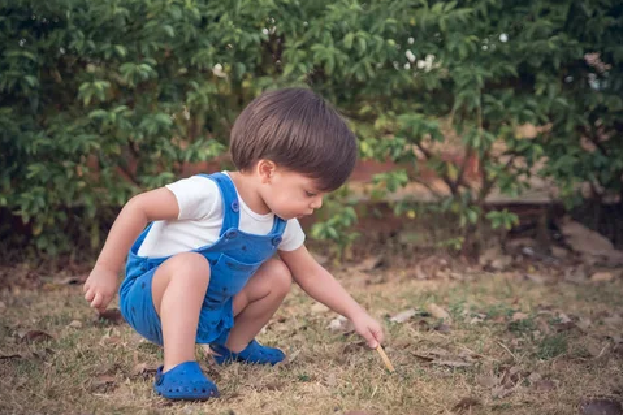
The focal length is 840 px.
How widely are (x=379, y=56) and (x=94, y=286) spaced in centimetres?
261

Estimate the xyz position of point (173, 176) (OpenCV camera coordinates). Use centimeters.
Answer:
(-75, -17, 453)

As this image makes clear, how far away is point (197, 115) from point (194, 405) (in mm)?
2580

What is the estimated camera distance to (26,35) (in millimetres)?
4295

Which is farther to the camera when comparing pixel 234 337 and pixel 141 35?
pixel 141 35

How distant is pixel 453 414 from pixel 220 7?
9.14ft

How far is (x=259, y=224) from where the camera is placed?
105 inches

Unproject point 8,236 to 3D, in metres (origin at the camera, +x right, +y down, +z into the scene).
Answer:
(-1.77, 0.17, 4.88)

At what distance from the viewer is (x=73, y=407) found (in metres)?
2.33

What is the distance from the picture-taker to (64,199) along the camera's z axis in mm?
4495

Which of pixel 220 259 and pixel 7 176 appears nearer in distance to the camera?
pixel 220 259

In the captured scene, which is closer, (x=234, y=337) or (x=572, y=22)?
(x=234, y=337)

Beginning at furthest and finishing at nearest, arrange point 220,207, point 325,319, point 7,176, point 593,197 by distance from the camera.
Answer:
point 593,197, point 7,176, point 325,319, point 220,207

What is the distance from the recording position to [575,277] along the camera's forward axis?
474 centimetres

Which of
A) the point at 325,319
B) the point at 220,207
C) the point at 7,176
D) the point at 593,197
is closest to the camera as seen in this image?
the point at 220,207

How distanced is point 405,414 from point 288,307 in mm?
1622

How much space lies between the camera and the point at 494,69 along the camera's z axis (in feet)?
15.1

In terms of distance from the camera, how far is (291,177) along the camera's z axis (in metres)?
2.54

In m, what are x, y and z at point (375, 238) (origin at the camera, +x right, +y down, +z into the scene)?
(0.40, 0.20, 5.32)

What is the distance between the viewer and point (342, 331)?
11.3ft

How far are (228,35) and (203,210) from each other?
6.59 ft

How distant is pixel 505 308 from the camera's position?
3828mm

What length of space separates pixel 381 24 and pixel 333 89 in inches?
20.2
